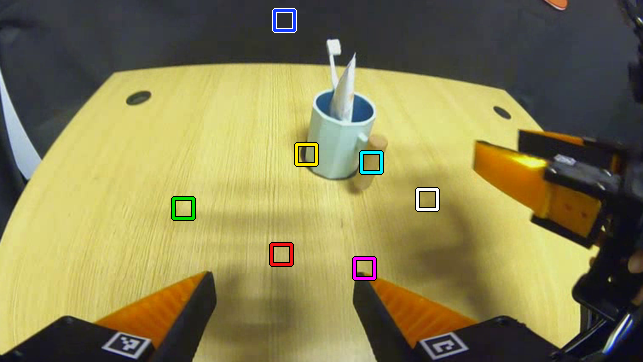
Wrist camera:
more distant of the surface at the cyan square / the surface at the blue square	The surface at the blue square
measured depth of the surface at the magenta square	11.7 inches
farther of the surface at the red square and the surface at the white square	The surface at the white square
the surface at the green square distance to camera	12.3 inches
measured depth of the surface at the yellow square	14.8 inches
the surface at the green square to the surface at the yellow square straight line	7.3 inches
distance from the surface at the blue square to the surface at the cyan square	15.8 inches
